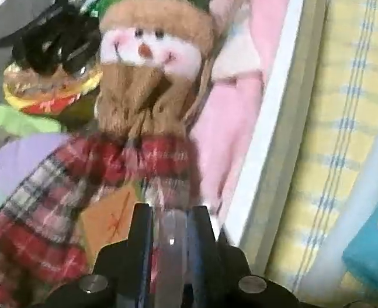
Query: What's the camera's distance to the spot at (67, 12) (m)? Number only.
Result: 0.301
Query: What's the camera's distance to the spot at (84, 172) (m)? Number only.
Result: 0.192
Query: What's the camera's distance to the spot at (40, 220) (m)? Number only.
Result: 0.176
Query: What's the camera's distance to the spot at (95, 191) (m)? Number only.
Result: 0.192
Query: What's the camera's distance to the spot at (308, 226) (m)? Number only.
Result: 0.222
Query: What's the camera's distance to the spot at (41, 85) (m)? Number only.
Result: 0.300
